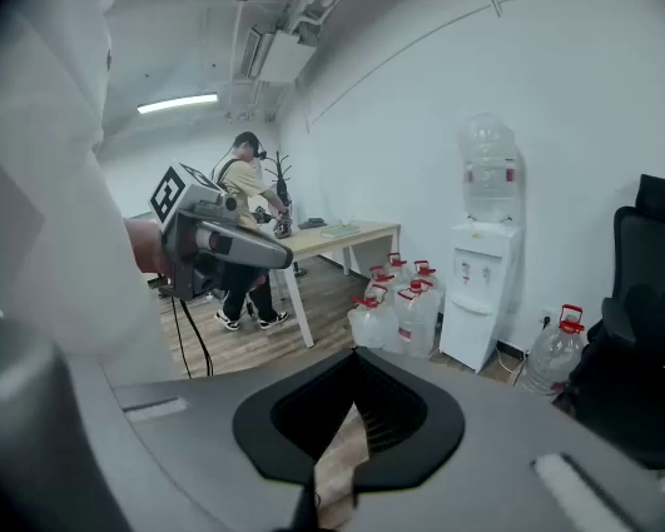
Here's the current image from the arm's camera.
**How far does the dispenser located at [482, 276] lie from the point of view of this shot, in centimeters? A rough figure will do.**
Along the camera's viewing axis, the dispenser located at [482, 276] is 75 centimeters out.

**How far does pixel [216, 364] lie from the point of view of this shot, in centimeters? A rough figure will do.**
Along the camera's viewing axis, pixel [216, 364] is 132 centimeters out.

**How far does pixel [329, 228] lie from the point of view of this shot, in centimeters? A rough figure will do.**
Along the camera's viewing axis, pixel [329, 228] is 159 centimeters out.

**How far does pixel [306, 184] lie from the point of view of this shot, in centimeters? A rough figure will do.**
Along the camera's viewing axis, pixel [306, 184] is 302 centimeters out.

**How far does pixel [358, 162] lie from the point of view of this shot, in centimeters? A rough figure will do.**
Along the camera's viewing axis, pixel [358, 162] is 174 centimeters out.

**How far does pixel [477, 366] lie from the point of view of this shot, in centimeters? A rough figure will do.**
Along the camera's viewing axis, pixel [477, 366] is 86 centimeters out.

